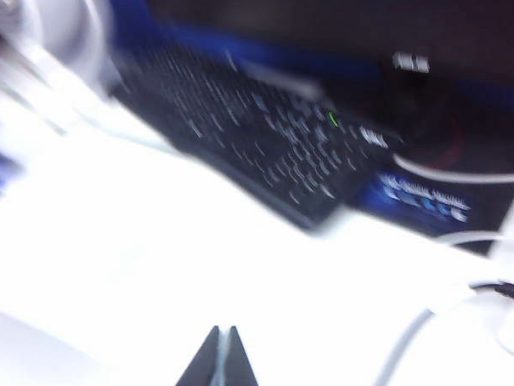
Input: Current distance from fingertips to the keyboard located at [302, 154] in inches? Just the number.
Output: 13.8
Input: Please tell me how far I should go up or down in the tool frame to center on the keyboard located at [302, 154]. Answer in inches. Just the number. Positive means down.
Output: 4.8
